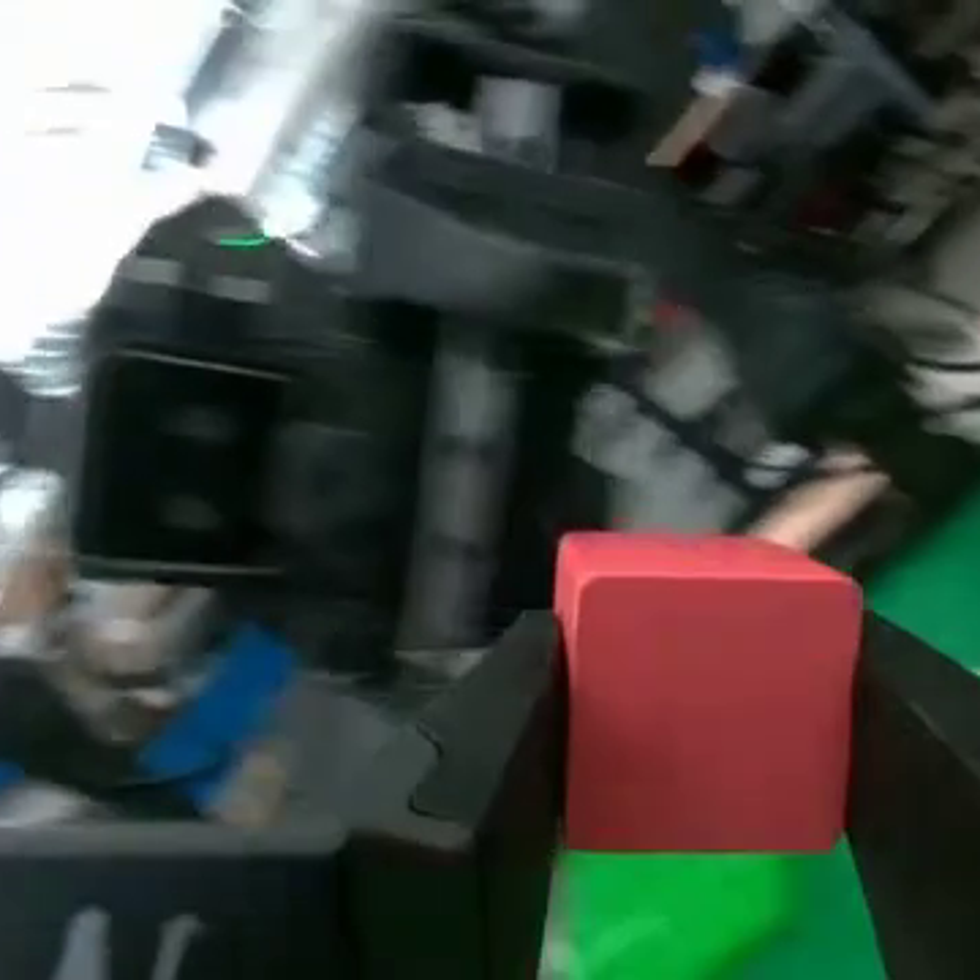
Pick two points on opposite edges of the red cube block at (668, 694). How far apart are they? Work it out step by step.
Actual size ~ 2.9 cm
Opposite edges: (567, 694), (850, 694)
Size in the image = 850 - 567 = 283 px
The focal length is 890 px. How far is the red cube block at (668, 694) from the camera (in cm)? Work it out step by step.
Distance = focal length * actual size / size in the image = 890 * 2.9 / 283 = 9.1 cm
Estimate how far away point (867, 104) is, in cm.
340.0
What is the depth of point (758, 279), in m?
0.49
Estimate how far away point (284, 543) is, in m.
0.19
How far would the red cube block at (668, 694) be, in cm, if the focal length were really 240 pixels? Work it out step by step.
Distance = focal length * actual size / size in the image = 240 * 2.9 / 283 = 2.5 cm
